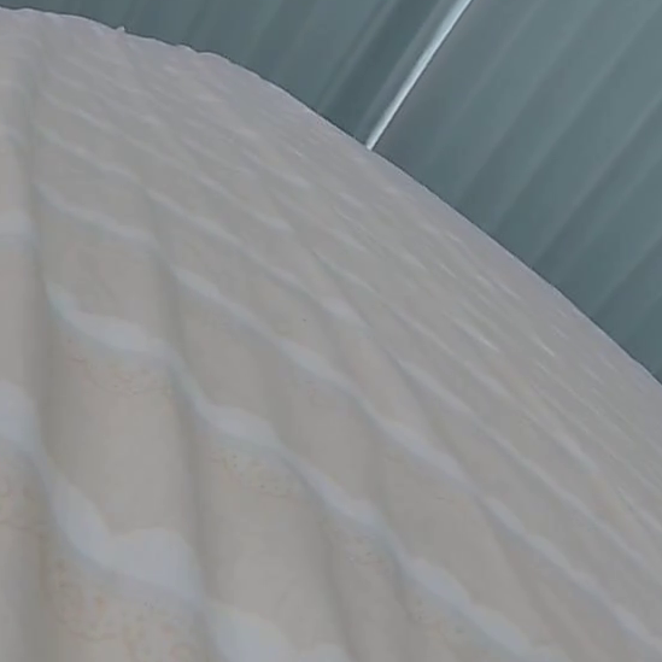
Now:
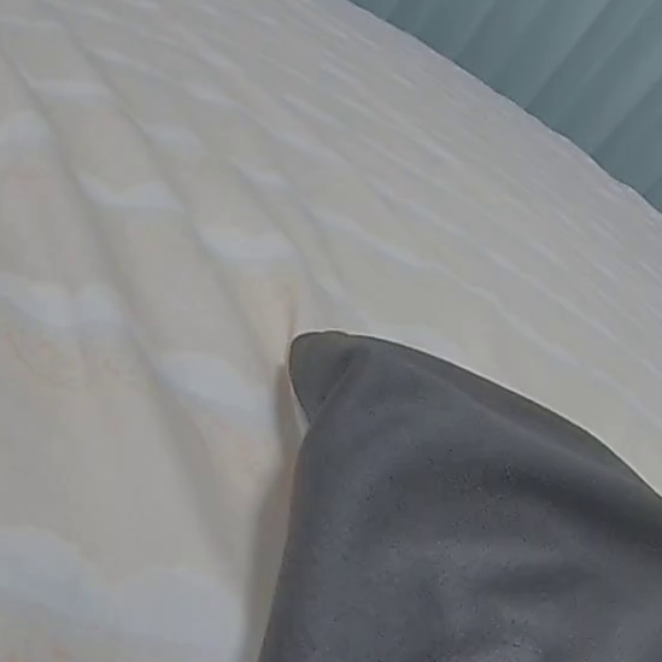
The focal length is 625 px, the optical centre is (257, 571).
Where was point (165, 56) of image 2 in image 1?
[274, 292]
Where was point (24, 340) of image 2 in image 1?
out of view
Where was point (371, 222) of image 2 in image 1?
[481, 579]
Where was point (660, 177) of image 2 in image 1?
out of view
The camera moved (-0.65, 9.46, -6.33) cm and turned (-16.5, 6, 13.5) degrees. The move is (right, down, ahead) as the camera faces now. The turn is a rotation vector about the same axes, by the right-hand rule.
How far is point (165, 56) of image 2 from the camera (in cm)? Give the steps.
In image 1: (274, 292)
Lens distortion: too large to triangulate
Estimated depth ≈ 29.7 cm
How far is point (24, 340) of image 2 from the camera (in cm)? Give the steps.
In image 1: out of view, so can't triangulate
Estimated depth ≈ 14.6 cm
